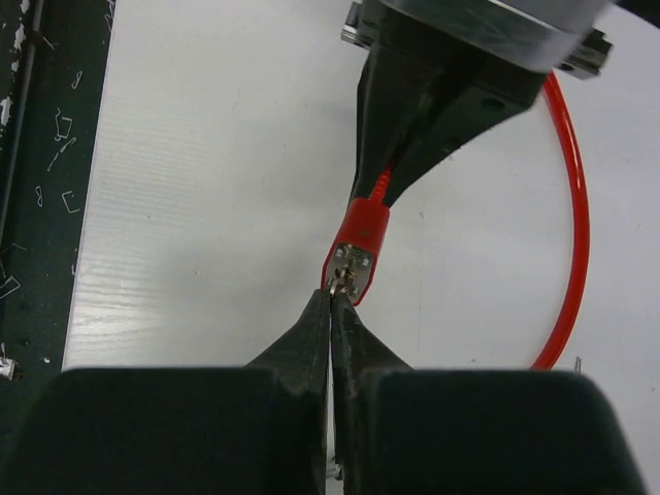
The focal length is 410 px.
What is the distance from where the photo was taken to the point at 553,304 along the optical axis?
0.377 meters

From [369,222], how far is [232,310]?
0.145m

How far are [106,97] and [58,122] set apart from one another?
0.116ft

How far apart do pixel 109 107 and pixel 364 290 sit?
208 mm

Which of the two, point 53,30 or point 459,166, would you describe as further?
point 459,166

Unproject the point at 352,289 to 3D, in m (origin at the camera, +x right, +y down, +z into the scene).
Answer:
(0.007, 0.014, 0.149)

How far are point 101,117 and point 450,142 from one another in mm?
213

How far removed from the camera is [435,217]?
0.335 m

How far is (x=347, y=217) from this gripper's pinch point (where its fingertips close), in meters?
0.035

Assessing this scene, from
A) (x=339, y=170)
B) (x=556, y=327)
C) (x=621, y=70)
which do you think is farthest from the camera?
(x=621, y=70)

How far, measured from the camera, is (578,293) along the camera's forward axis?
0.379 metres

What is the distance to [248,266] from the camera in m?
0.274

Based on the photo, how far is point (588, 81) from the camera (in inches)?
16.82

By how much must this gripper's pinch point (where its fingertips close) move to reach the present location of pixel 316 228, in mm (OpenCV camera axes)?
(-12, -36, 145)

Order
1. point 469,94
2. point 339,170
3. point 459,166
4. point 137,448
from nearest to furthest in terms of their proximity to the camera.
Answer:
1. point 137,448
2. point 469,94
3. point 339,170
4. point 459,166

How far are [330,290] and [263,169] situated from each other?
0.531ft

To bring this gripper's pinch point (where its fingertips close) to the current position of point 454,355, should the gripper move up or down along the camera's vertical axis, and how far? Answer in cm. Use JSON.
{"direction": "down", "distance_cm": 6.6}

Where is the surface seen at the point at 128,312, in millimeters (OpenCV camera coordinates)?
(-125, 37, 244)

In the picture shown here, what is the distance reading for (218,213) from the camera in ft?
0.884

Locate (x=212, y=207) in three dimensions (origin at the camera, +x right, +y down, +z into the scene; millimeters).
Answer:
(-80, -30, 268)

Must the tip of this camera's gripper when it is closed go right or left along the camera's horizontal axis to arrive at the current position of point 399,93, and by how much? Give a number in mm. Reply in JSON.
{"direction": "right", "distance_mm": 24}

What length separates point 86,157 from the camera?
257 millimetres

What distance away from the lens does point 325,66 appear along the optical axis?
310mm

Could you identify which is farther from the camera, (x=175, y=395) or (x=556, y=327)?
(x=556, y=327)

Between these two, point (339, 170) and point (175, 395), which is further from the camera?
point (339, 170)

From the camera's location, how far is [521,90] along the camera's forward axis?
0.123 meters
